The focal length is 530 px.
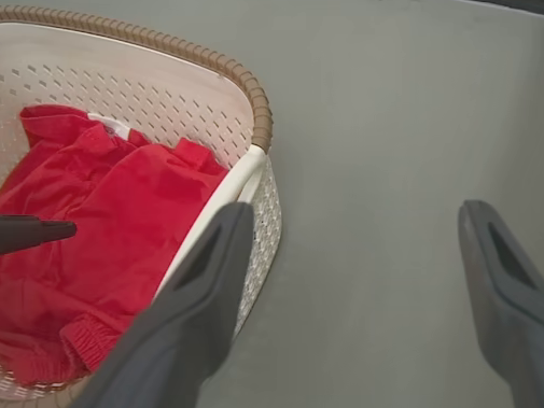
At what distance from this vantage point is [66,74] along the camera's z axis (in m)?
0.465

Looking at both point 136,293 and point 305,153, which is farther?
point 305,153

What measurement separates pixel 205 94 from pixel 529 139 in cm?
27.0

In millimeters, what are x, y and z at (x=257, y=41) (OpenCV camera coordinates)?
(-13, -171, 565)

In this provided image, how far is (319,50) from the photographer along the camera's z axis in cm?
53.6

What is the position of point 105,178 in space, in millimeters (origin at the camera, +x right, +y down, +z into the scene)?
(-133, -21, 462)

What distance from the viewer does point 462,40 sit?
1.624ft

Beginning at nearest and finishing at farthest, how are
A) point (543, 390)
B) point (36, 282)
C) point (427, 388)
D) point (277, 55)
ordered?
1. point (543, 390)
2. point (427, 388)
3. point (36, 282)
4. point (277, 55)

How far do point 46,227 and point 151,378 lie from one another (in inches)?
13.10

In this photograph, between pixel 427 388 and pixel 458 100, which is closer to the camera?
pixel 427 388

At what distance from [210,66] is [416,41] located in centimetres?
24.8

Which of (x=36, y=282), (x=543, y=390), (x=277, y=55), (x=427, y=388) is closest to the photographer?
(x=543, y=390)

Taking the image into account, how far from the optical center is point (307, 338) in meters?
0.396

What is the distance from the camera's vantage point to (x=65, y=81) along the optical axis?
1.549ft

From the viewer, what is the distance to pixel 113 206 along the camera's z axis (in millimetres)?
458

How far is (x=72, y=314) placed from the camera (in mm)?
401

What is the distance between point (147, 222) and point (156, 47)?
0.141m

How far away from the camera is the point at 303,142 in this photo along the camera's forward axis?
0.485 metres

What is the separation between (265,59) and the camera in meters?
0.548

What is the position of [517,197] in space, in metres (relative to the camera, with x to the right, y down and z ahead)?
(0.199, -0.005, 0.400)

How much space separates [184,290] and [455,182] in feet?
1.223

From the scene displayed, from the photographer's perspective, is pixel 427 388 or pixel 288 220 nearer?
pixel 427 388
